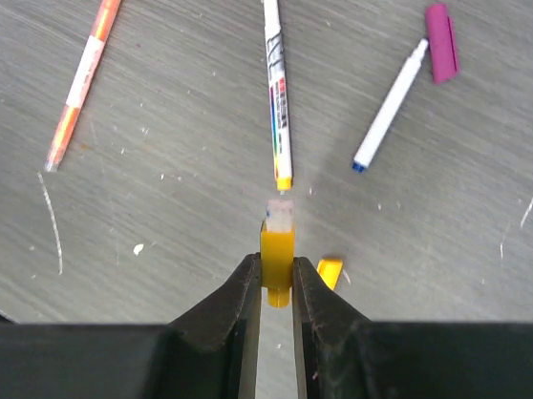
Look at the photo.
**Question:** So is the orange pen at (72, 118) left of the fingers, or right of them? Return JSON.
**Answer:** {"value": "left"}

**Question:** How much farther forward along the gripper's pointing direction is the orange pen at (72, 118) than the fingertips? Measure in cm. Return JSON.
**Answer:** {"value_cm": 13.9}

